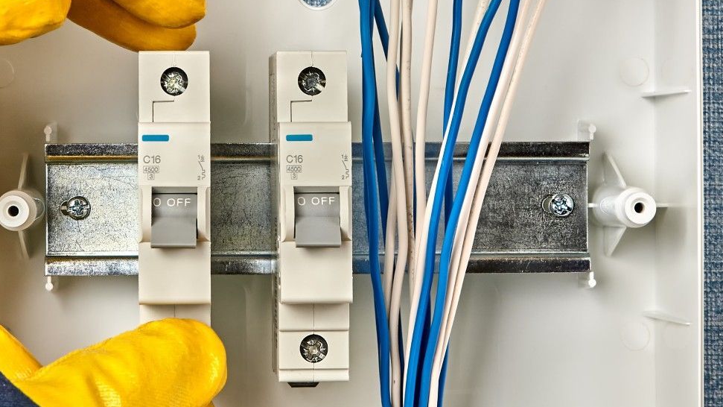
| the metal mounting rail near <254, 209> longest dimension | 137 millimetres. |
| camera range to the metal mounting rail near <254, 209> | 337 millimetres. |
